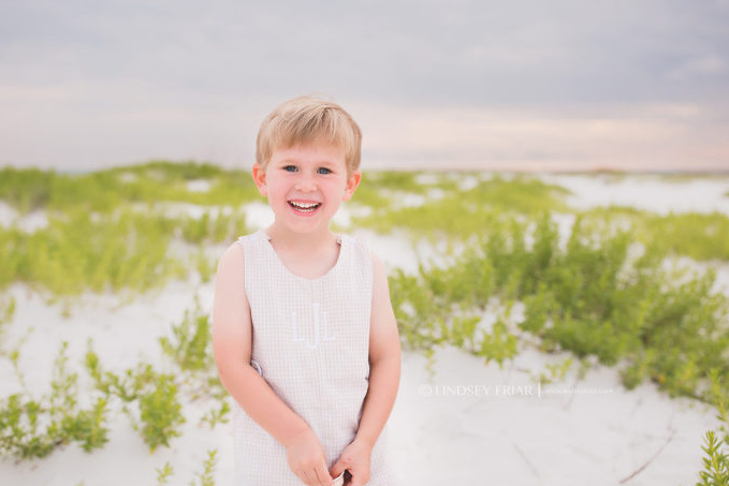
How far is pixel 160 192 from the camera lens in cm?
796

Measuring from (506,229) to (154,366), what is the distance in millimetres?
3835

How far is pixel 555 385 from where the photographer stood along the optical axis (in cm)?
312

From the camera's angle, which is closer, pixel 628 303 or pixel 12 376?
pixel 12 376

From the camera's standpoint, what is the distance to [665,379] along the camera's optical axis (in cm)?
316

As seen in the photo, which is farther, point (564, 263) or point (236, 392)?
point (564, 263)

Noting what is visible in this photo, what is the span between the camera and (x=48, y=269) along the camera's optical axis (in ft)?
12.5

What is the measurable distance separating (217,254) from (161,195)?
3093mm

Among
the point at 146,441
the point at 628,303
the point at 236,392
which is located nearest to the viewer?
the point at 236,392

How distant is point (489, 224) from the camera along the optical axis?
17.8ft

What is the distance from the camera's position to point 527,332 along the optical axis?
3.51m

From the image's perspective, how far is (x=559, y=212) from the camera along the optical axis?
8.55 meters

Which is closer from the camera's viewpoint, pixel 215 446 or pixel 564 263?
pixel 215 446

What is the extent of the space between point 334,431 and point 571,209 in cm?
885

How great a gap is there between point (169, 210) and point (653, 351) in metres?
5.76

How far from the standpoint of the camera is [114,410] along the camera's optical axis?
8.86 ft

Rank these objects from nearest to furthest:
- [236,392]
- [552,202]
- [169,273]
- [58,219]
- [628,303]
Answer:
[236,392] → [628,303] → [169,273] → [58,219] → [552,202]

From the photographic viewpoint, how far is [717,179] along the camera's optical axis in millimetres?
17715

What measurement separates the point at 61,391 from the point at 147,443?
735mm

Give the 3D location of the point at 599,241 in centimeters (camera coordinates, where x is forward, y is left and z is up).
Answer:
(433, -203, 1)

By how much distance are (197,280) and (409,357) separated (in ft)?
7.51

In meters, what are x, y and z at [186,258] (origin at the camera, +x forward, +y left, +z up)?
(5.20, 1.88, -0.16)

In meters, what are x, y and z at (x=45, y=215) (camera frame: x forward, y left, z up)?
(6.59, 4.30, 0.38)
